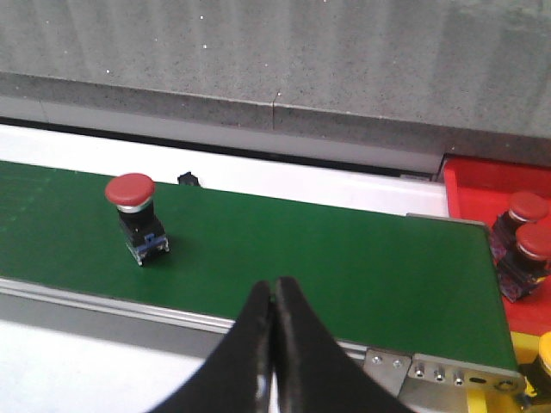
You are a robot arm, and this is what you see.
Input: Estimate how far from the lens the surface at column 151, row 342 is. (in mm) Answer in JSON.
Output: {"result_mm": 390}
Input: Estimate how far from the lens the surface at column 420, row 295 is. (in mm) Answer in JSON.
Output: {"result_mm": 348}
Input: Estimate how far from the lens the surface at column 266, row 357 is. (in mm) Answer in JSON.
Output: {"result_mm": 80}
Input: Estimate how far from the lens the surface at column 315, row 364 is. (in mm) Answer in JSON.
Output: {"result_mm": 73}
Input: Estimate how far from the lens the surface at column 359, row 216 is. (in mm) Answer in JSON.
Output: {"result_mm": 415}
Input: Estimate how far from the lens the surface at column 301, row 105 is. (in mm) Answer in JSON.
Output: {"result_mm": 522}
